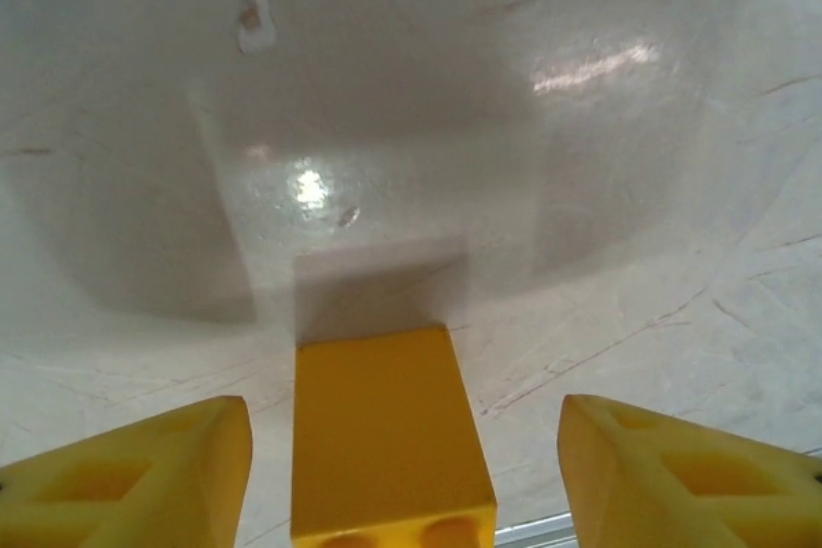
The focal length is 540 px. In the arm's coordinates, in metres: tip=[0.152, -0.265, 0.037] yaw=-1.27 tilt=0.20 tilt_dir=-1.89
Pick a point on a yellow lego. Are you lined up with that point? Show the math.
Yellow lego: at (389, 473)
Where the gripper would land: (403, 424)
Gap right in the picture ≈ -0.004 m
Gap up in the picture ≈ 0.000 m
Picture right, in the arm's axes = (cos(yaw), sin(yaw)) = (cos(-1.27), sin(-1.27)) = (0.296, -0.955)
Picture up, in the arm's axes = (-sin(yaw), cos(yaw)) = (0.955, 0.296)
Move = gap right × picture right + gap up × picture up = -0.004 × (0.296, -0.955) + 0.000 × (0.955, 0.296) = (-0.001, 0.004) m
New position = tip + move = (0.152, -0.265) + (-0.001, 0.004) = (0.151, -0.261) m
Length of the move = √((-0.001)² + 0.004²) = 0.004 m
Lined up (within 0.02 m)? 0.004 < 0.02, so yes
